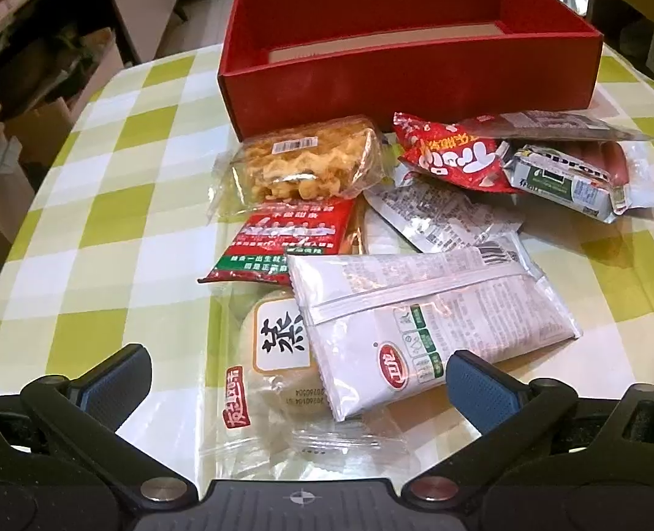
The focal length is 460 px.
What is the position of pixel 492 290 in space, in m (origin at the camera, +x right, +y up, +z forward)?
(0.076, -0.012, 0.200)

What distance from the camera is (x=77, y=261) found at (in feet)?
0.947

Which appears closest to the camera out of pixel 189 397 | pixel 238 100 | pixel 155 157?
pixel 189 397

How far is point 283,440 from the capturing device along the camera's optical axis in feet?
0.610

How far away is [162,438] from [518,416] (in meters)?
0.183

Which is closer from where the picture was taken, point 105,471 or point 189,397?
point 105,471

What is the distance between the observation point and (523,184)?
0.743 feet

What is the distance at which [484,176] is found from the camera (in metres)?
0.246

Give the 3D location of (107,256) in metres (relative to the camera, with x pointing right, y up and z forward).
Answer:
(-0.149, 0.005, 0.287)

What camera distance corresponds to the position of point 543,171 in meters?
0.219

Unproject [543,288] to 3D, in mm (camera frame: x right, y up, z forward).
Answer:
(117, -13, 227)

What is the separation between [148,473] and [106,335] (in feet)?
0.698

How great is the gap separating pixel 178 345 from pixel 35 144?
51.2cm

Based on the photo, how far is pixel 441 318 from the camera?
0.189 meters

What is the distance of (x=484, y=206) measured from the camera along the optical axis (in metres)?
0.255

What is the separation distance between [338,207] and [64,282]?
0.194 meters

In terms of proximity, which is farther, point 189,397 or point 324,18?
point 324,18

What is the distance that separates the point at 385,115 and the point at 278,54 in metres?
0.183

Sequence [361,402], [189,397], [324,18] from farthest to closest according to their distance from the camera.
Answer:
[324,18] > [189,397] > [361,402]

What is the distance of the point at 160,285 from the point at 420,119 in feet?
0.676

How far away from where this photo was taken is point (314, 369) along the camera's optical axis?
6.78 inches

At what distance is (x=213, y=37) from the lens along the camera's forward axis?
43.34 inches

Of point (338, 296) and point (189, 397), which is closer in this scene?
point (338, 296)
